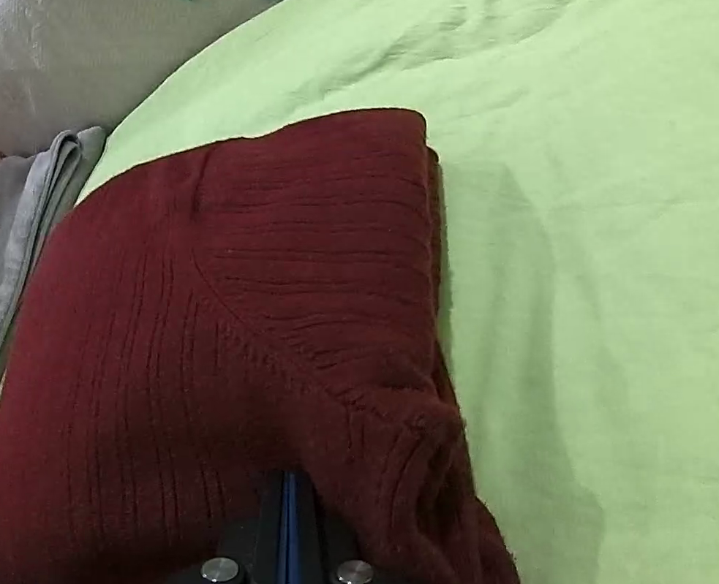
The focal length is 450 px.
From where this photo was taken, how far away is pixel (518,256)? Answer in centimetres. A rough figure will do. 15 cm
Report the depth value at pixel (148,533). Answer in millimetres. 101 mm
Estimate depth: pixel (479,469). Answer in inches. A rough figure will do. 4 in
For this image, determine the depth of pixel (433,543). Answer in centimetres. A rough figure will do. 9 cm
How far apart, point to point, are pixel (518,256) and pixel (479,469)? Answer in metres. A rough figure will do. 0.07 m
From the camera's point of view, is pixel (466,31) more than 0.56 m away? no
